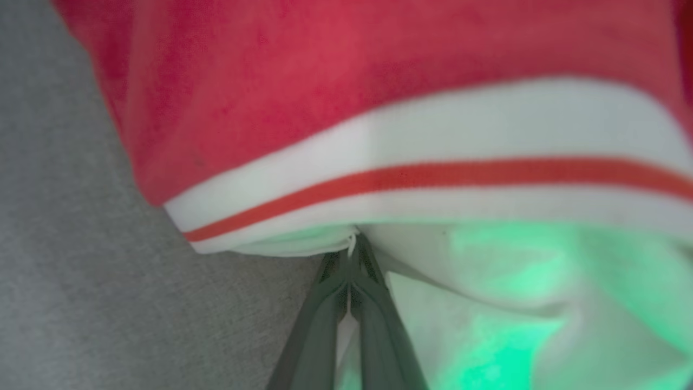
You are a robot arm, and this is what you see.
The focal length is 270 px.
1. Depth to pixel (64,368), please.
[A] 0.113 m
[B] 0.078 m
[B] 0.078 m
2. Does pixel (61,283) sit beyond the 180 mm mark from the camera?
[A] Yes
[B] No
[B] No
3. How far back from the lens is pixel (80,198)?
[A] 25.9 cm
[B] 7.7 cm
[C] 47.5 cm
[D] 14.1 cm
[B] 7.7 cm
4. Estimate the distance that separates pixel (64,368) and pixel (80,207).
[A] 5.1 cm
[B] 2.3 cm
[A] 5.1 cm
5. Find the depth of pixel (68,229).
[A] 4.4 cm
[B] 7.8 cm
[B] 7.8 cm
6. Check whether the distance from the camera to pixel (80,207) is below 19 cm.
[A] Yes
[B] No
[A] Yes
